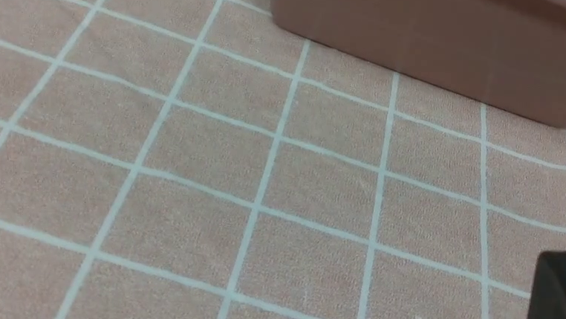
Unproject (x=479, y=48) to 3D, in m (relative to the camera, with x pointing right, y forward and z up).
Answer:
(0.088, 0.297, 0.050)

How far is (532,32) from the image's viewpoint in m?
0.279

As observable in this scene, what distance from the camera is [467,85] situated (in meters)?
0.322

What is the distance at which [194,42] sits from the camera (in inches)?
12.01

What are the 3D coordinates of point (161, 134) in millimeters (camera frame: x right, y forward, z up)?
(-48, 267, 10)

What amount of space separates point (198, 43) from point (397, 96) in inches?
3.82

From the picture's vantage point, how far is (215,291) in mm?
232

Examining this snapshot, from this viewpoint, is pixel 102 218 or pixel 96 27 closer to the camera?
pixel 102 218

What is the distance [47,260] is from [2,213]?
0.023 meters

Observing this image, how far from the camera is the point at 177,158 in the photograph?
0.262 meters

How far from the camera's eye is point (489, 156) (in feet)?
1.016

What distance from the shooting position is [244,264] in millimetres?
241

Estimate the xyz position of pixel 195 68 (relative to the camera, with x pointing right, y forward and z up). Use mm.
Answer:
(-38, 295, 40)

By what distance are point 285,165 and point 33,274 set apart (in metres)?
0.103

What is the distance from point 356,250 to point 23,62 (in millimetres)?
151

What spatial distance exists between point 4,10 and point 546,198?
25.0 centimetres

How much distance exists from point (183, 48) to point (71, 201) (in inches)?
3.70

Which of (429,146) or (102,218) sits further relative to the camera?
(429,146)

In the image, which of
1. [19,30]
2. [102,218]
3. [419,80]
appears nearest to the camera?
[102,218]

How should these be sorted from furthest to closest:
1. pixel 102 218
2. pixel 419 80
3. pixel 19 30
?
pixel 419 80 → pixel 19 30 → pixel 102 218

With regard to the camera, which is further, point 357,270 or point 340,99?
point 340,99

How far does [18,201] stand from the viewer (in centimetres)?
23.4

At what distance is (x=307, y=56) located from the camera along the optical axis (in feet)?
1.049
